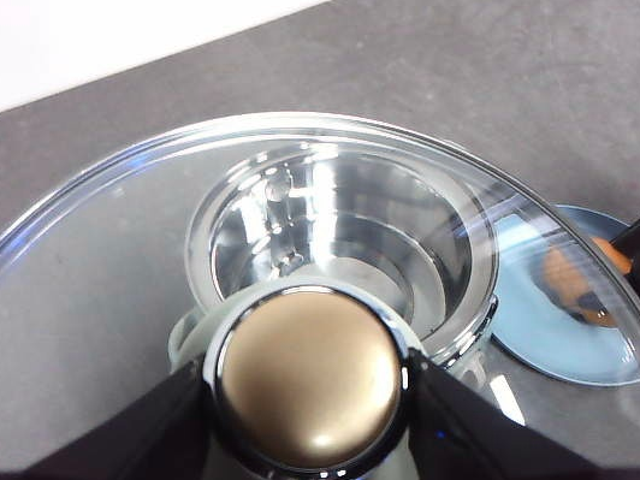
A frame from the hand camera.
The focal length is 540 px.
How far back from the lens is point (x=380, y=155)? 20.3 centimetres.
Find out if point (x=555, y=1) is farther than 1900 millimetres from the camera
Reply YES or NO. NO.
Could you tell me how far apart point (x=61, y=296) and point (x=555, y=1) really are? 82.7 centimetres.
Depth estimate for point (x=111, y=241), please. 59.8 centimetres.
